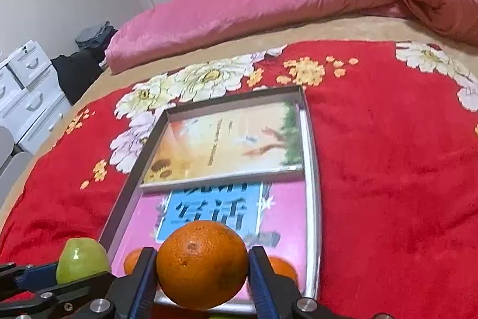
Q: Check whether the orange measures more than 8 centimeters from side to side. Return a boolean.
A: false
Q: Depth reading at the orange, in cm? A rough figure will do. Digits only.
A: 10
